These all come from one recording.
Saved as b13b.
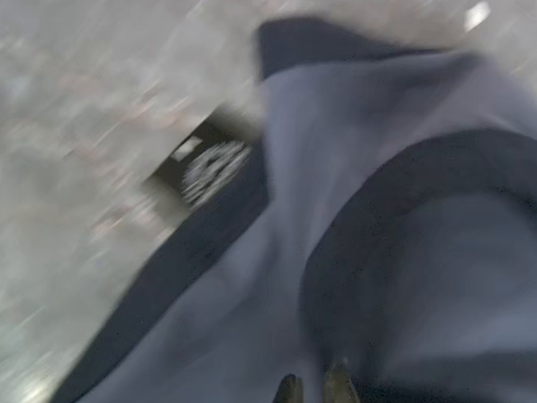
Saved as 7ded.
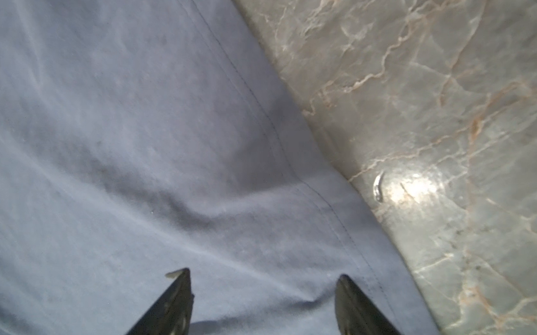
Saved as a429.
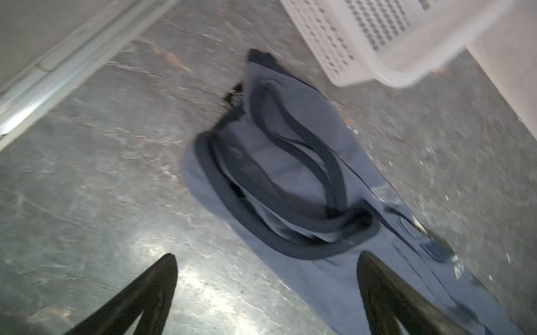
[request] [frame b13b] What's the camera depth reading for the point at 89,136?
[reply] 13.5 centimeters
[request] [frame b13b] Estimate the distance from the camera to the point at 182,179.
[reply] 13.5 centimeters
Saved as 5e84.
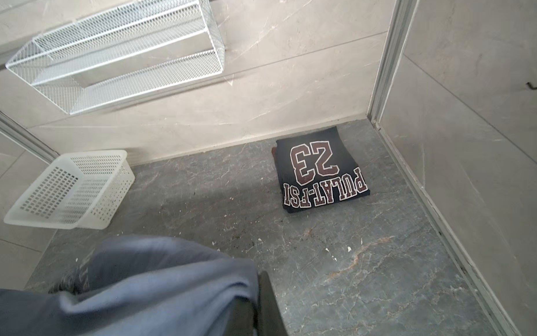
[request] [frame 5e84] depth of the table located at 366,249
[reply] 44.4 centimeters
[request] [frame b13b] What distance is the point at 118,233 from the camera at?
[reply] 13.1 centimeters
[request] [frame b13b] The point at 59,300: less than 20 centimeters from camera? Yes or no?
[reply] yes
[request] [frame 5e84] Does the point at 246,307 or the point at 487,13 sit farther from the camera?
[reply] the point at 487,13
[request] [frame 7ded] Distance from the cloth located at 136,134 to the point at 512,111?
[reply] 19.4 centimeters
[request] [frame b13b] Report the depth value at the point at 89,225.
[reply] 13.1 centimeters
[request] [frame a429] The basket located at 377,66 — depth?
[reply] 16.3 centimeters
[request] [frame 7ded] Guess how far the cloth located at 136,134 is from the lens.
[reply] 14.0 centimeters
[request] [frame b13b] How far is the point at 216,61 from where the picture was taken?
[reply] 14.2 centimeters
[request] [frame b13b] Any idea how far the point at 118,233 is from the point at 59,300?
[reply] 2.5 centimeters
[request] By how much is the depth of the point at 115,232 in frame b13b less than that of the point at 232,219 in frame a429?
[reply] 10.1 centimeters
